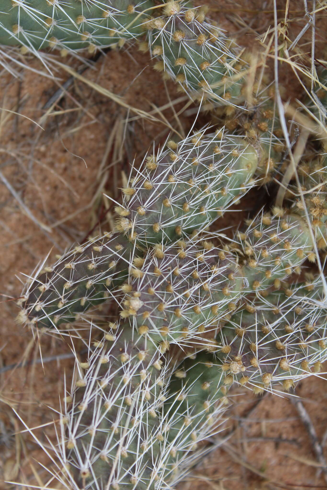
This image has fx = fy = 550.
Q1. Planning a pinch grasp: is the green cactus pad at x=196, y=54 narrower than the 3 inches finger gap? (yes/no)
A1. Yes

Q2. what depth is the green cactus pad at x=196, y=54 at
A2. 23.2 centimetres

